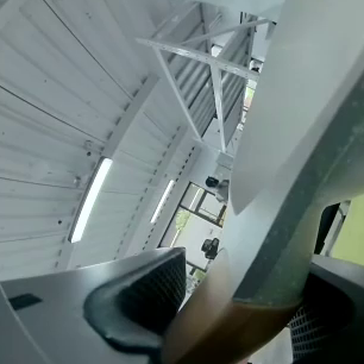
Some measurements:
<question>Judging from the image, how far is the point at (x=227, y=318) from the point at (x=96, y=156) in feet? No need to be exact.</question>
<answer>9 ft or so.</answer>
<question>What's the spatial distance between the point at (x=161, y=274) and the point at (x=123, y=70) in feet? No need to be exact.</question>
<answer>Best guess: 8 ft.</answer>
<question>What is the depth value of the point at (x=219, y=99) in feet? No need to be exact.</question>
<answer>Somewhere near 4 ft.</answer>
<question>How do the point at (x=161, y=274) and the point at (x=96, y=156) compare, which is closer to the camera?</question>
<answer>The point at (x=161, y=274) sits closer.</answer>
